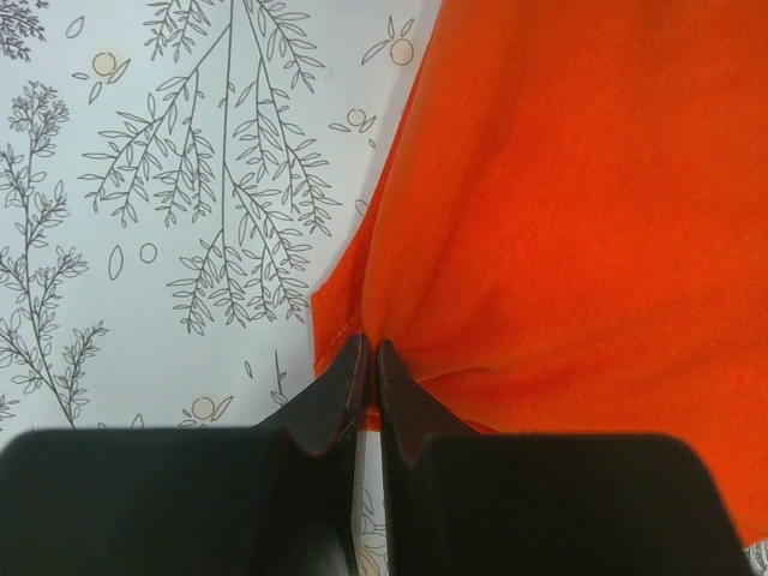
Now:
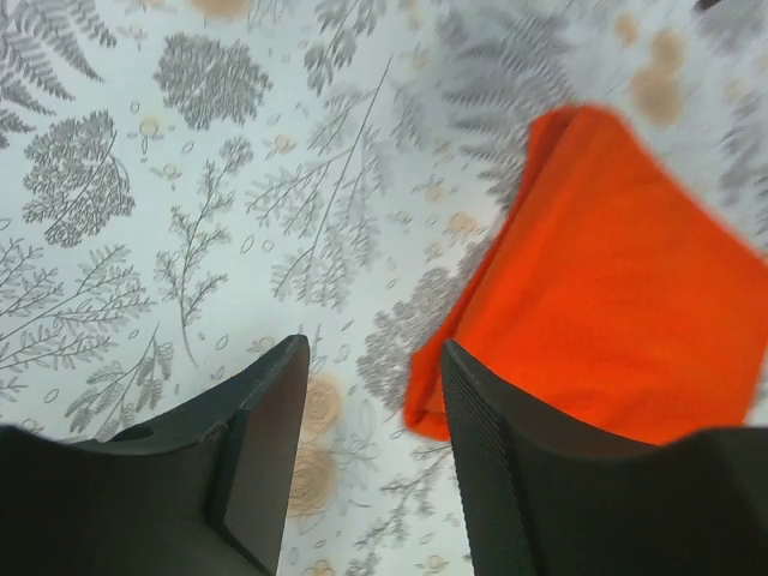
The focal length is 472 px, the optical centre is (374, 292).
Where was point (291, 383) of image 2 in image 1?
on the gripper
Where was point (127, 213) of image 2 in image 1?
out of view
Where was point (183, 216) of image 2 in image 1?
[1, 254]
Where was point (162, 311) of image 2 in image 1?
[31, 409]
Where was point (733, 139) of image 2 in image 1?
out of view
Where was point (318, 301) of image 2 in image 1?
[262, 314]
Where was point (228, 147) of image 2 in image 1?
[21, 108]
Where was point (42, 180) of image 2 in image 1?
out of view
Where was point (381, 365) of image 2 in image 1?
hidden
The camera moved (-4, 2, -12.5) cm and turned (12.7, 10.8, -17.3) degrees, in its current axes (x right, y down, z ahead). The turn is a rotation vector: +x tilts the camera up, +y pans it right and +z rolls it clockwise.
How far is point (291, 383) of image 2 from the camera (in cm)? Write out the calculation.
Match in image 1: it moves with the camera, so can't triangulate
Depth by eye: about 12.4 cm
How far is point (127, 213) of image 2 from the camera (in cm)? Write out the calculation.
Match in image 1: out of view, so can't triangulate
Depth by eye: about 24.9 cm
